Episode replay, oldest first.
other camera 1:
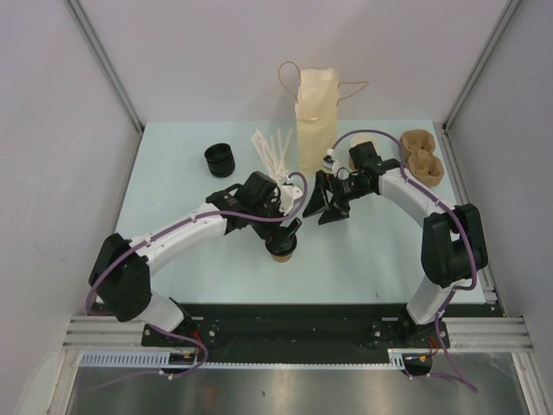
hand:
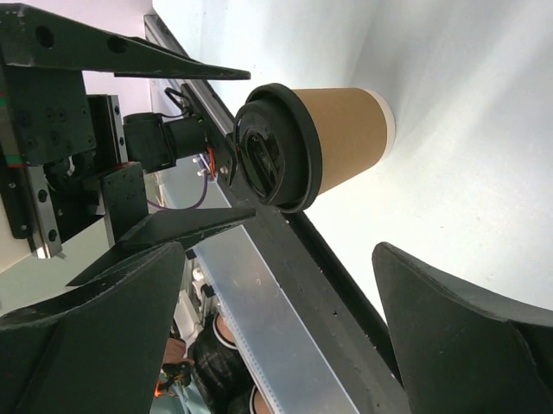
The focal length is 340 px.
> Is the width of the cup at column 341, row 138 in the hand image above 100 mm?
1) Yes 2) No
2
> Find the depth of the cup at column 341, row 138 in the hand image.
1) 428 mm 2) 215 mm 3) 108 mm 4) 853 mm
2
